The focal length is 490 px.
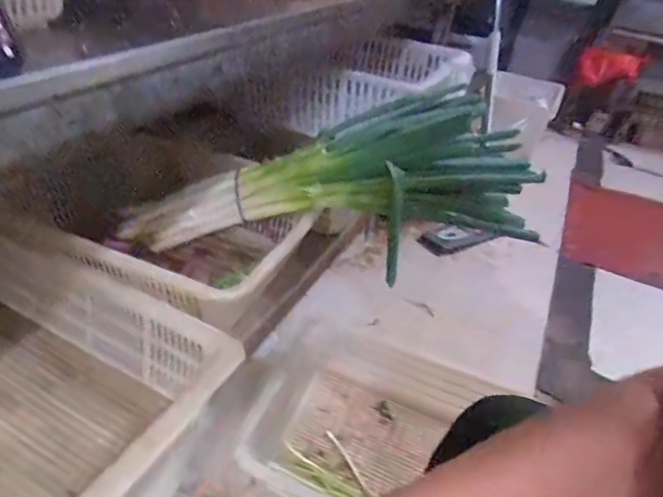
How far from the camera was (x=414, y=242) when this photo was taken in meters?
1.55

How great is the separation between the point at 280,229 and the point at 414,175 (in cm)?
31.9

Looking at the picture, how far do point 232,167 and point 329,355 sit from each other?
46.5 centimetres

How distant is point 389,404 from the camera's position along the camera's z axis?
1.08m

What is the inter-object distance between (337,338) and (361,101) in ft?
1.73

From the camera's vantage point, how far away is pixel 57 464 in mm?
629

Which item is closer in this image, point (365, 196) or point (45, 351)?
point (45, 351)

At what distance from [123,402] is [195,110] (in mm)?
488

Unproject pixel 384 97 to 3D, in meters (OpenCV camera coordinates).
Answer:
(0.117, -0.334, 1.073)

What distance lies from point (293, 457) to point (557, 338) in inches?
30.83

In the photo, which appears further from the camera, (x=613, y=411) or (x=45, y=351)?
(x=45, y=351)

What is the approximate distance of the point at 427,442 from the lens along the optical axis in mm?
999

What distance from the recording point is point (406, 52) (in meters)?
1.30

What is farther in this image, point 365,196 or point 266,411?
point 266,411

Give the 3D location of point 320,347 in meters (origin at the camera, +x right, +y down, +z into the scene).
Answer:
(-0.024, 0.222, 1.087)

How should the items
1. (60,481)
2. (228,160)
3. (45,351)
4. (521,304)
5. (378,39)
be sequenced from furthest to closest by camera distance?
1. (521,304)
2. (378,39)
3. (228,160)
4. (45,351)
5. (60,481)

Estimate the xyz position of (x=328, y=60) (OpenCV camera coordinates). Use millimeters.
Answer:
(-6, -378, 977)

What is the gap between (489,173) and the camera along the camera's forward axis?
778 millimetres

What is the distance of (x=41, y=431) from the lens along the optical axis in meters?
0.66

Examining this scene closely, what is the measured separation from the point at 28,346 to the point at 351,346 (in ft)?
2.00

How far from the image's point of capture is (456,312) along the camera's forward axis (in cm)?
145.1

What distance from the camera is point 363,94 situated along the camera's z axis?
1.06m

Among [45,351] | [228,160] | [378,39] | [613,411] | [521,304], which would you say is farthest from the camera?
[521,304]
